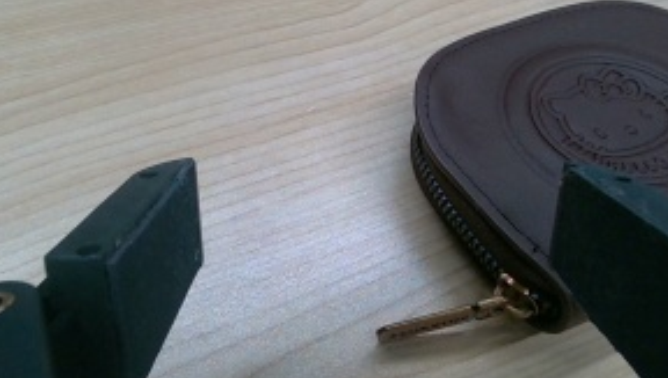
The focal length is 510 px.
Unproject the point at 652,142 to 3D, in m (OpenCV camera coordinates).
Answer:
(0.086, -0.013, 0.136)

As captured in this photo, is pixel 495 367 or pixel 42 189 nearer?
pixel 495 367

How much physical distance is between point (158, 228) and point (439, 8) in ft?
0.554

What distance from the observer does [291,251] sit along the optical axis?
0.142m

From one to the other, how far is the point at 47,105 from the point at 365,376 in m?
0.136

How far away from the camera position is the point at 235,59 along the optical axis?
0.186 metres

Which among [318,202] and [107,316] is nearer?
[107,316]

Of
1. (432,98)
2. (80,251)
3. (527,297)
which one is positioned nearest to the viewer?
(80,251)

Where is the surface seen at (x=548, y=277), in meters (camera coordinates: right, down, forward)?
(0.048, 0.020, 0.113)

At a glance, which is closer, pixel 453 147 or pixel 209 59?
pixel 453 147

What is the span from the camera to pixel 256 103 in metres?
0.173

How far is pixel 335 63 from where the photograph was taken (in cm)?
18.7

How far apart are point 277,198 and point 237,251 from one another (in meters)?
0.021

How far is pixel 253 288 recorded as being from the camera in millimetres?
136

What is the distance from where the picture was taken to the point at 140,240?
7.3 cm

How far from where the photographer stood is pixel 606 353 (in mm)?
130

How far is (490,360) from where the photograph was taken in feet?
0.418

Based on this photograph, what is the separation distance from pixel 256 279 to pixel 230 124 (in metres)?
0.057

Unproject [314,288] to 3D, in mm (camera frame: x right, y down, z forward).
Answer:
(-5, 27, 136)

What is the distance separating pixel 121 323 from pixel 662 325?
7.5 centimetres

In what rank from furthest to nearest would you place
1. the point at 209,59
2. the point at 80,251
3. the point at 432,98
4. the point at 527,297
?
the point at 209,59 → the point at 432,98 → the point at 527,297 → the point at 80,251

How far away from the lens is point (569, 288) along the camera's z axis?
94 mm

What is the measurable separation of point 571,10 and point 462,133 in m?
0.071
